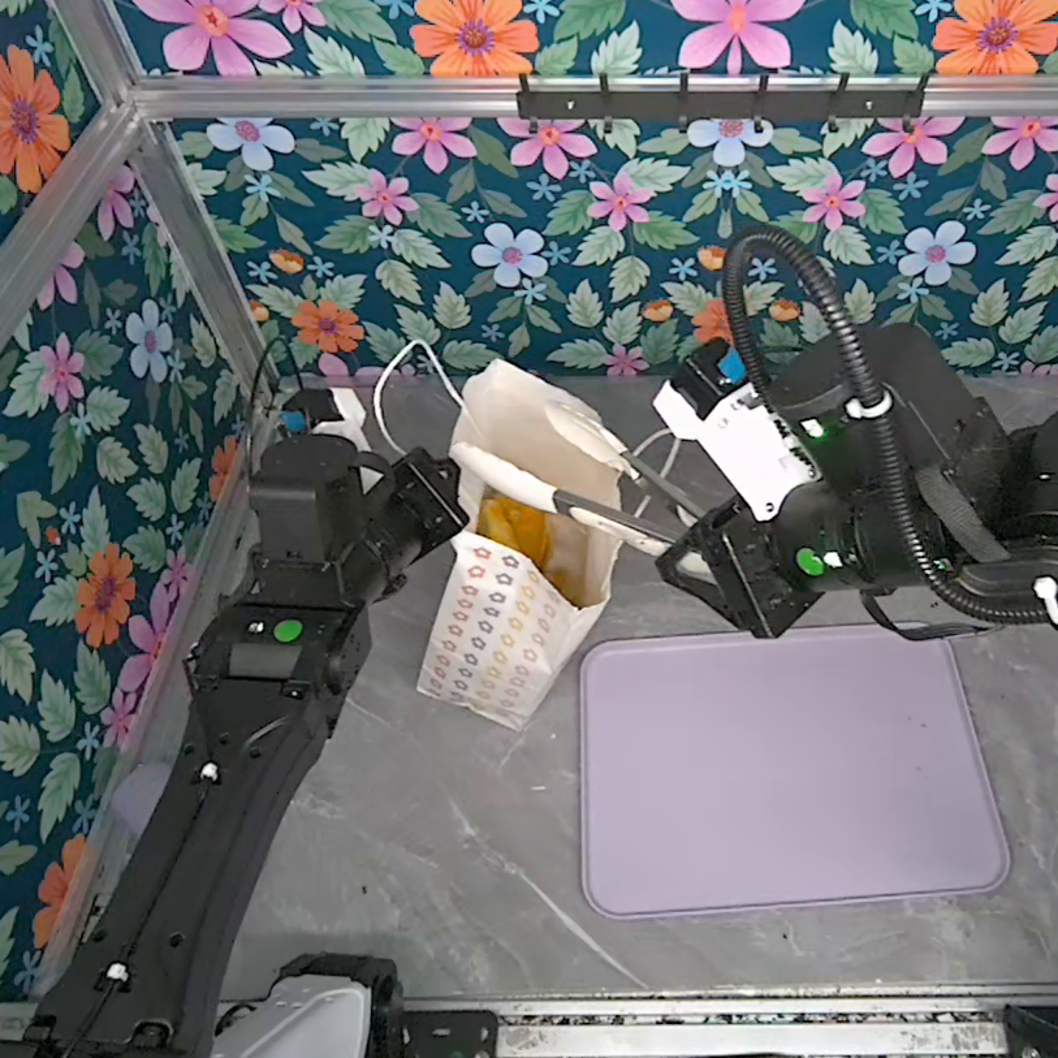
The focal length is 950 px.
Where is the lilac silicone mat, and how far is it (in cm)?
(778, 767), 90.8 cm
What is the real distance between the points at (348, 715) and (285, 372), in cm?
52.4
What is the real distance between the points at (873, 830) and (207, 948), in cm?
59.1
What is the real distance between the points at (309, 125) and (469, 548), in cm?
53.3
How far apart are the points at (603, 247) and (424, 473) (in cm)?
51.8
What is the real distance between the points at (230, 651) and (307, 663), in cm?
4.6
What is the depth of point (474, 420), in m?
0.84
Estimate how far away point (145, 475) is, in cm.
103.2
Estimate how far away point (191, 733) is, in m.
0.50
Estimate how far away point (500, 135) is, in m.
1.00
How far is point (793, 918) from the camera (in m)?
0.83
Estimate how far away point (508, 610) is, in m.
0.79
